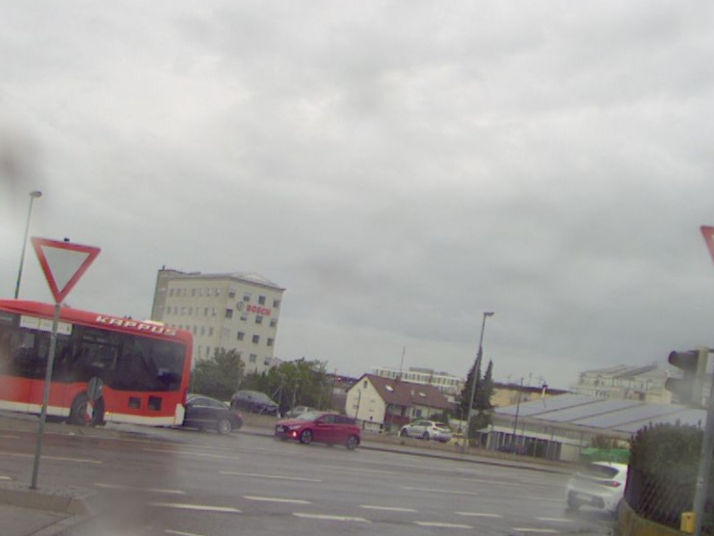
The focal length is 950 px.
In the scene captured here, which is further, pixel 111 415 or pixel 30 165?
pixel 111 415

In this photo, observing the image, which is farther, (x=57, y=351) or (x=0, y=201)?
(x=57, y=351)

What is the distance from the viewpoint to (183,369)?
92.3 feet

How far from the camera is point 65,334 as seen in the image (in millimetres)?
25495

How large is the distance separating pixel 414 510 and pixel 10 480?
29.2 ft

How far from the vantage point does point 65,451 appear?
18.7 metres

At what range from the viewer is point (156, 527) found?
35.0ft

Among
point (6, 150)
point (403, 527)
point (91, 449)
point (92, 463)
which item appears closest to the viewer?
point (6, 150)

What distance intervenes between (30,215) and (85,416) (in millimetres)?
13915

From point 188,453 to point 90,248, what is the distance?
1278cm

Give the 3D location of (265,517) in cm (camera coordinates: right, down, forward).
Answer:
(-138, 357, 1380)

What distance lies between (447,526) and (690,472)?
21.3ft

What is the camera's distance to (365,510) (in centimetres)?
1736

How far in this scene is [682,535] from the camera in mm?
11324

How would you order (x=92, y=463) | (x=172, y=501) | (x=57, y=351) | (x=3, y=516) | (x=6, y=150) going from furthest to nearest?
(x=57, y=351) > (x=92, y=463) > (x=172, y=501) > (x=6, y=150) > (x=3, y=516)

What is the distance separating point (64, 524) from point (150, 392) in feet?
58.9

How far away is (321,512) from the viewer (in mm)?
15693

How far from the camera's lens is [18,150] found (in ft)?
36.0

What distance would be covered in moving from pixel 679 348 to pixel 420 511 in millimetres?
9897

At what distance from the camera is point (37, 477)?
13.5 meters

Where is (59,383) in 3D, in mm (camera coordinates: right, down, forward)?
(-8150, 3010, 25339)

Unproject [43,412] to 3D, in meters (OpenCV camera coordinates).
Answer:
(-8.49, 3.74, 24.97)

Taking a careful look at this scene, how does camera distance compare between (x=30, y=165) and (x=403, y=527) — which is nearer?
(x=30, y=165)
